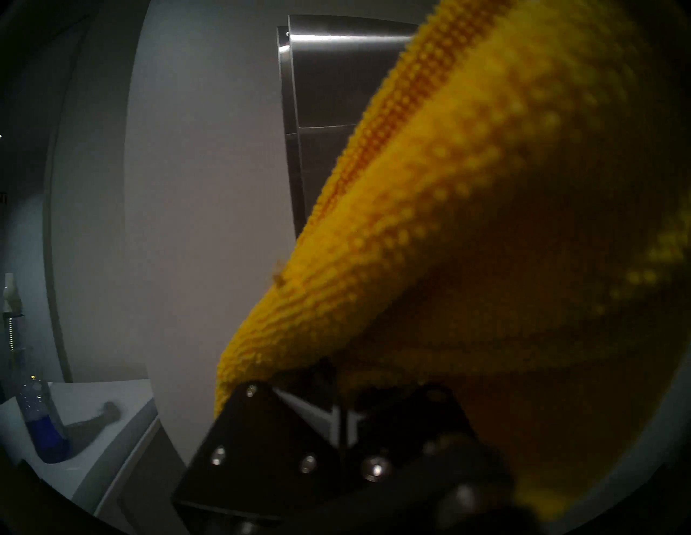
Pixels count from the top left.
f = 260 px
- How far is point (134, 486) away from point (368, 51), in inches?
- 32.8 inches
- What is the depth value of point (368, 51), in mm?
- 406 millimeters
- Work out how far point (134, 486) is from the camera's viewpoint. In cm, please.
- 31.5 centimeters
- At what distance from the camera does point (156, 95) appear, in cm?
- 38.8 centimeters
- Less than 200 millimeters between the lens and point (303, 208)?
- No
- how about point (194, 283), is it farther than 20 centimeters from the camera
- Yes
